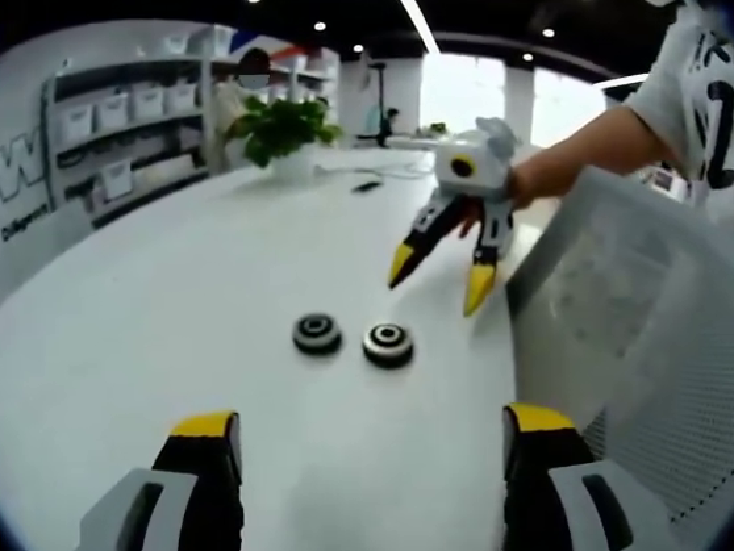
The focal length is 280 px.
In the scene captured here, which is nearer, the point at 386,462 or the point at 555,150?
the point at 386,462

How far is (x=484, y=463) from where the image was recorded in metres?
0.14

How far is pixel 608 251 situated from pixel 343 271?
0.31 metres

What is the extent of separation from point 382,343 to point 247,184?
0.89m

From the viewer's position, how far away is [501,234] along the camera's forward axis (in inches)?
9.83

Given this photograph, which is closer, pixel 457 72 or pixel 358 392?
pixel 358 392

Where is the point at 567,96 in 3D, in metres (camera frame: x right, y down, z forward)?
(3.558, -3.235, 3.248)

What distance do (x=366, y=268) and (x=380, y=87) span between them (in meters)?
2.19

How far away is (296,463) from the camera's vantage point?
0.15 metres

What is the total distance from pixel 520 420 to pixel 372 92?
5352 mm

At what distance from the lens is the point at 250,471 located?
0.454 feet

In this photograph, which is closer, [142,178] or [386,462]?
[386,462]

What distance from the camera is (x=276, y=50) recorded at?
2.85m

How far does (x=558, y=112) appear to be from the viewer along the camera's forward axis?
3.48 m

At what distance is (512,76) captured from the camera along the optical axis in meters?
3.55

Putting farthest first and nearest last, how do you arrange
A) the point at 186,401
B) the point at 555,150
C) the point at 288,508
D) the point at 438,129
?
the point at 438,129 → the point at 555,150 → the point at 186,401 → the point at 288,508

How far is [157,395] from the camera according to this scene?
0.18m

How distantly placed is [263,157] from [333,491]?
0.86 meters

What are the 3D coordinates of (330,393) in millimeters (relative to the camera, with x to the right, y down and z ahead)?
(-28, 90, 199)

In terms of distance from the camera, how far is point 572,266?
0.25 metres

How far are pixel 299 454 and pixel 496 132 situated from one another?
1.034 feet

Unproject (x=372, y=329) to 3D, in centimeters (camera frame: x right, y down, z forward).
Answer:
(0.5, 4.6, 23.7)

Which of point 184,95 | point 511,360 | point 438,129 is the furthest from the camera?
point 438,129
